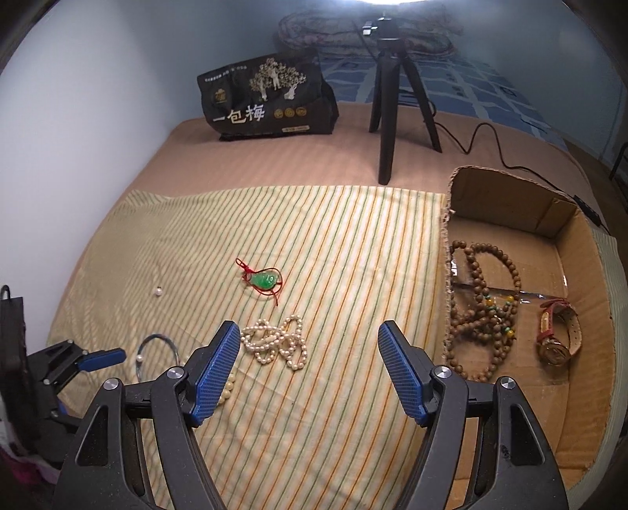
[request] In the actual world, the black tripod @ [387, 117] is how far from pixel [358, 455] (centimetres)? No need to be exact.
[reply] approx. 32 centimeters
[request] Estimate, in the real 3D scene, the distance from the pendant @ [263, 279] to pixel [368, 162]. I need it in centimetres. No need to be exact.
[reply] approx. 20 centimeters
[request] Who is nearer to the camera, pixel [156, 196] or the pendant @ [263, 279]?
[reply] the pendant @ [263, 279]
[request] Which object lies further away from the lens, the black snack bag @ [267, 102] or pixel [229, 274]?
[reply] the black snack bag @ [267, 102]
[request] The black tripod @ [387, 117] and pixel [358, 455]: which of them is farther from the lens?
[reply] the black tripod @ [387, 117]
[request] Depth estimate for pixel [344, 222], please. I need it in centimetres. No need to be exact.
[reply] approx. 24 centimeters
[request] Give the depth of pixel [401, 123] relative to the camera. I need it in centimetres. No need to be exact.
[reply] approx. 33 centimeters
